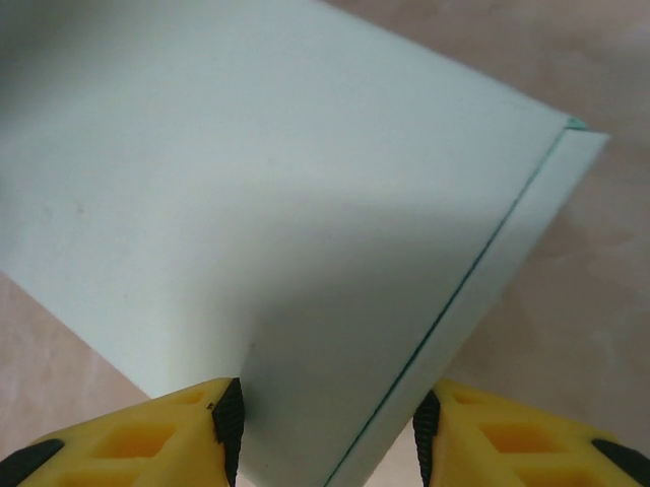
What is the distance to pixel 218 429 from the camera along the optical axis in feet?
0.250

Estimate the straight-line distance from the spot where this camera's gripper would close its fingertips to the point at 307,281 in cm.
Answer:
2.8

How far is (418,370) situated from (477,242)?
0.029 m

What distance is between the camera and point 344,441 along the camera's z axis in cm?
8.8

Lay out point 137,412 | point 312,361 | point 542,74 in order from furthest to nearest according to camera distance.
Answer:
point 542,74
point 312,361
point 137,412

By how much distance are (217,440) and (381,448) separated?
3.6 centimetres

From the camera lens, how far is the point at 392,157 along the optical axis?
92mm

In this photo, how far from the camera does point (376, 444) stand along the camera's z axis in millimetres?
88

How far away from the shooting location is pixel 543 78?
0.119 m

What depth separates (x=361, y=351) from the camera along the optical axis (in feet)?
0.290

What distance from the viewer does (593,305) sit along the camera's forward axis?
101 mm

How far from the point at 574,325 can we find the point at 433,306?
0.047 meters

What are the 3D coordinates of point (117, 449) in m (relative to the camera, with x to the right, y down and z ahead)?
(-0.036, 0.035, 0.068)

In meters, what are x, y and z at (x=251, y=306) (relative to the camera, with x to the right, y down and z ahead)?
(-0.019, 0.015, 0.103)

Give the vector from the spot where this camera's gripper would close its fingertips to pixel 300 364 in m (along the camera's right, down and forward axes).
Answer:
(-0.007, -0.008, 0.001)

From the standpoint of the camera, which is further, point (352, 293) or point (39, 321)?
point (39, 321)

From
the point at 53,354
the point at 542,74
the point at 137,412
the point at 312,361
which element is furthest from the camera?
the point at 53,354

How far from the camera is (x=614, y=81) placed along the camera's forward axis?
10.9 centimetres

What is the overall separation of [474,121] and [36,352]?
29.2 centimetres

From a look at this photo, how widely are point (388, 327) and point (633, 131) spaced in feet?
0.278

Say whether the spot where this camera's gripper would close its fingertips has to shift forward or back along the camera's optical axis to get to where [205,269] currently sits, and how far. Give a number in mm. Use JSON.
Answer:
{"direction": "forward", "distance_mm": 18}

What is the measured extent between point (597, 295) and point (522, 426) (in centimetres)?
5.1

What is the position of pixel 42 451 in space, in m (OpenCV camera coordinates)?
(-0.043, 0.031, 0.060)

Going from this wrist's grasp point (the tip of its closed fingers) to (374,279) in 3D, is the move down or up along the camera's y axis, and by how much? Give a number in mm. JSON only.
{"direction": "up", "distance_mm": 28}

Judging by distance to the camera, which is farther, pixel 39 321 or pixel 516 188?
pixel 39 321

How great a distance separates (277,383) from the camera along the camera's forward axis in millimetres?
97

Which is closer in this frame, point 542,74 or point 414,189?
point 414,189
